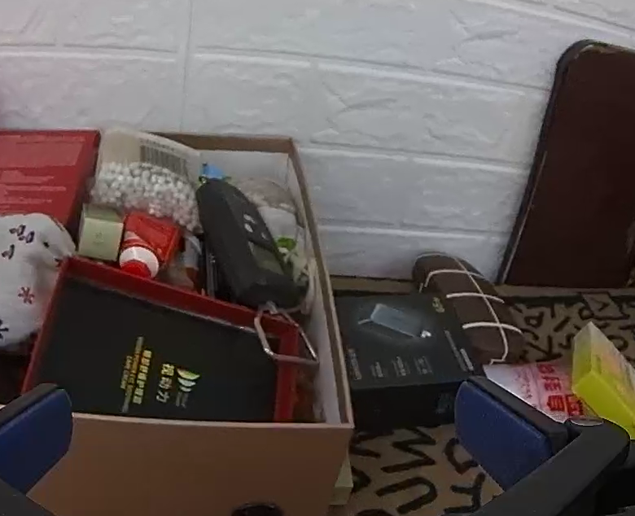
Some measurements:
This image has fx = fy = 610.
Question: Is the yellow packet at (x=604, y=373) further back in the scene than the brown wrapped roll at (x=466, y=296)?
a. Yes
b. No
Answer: b

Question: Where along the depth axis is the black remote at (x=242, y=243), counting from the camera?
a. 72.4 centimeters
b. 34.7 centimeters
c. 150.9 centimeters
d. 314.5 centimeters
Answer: b

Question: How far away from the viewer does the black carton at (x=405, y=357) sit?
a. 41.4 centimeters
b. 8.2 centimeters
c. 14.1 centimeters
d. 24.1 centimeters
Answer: a

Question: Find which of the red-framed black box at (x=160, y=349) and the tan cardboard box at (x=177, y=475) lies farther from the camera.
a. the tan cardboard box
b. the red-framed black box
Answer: b

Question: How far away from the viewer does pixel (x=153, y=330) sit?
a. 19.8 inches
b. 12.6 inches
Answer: b

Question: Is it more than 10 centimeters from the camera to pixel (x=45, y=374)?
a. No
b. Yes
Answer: b

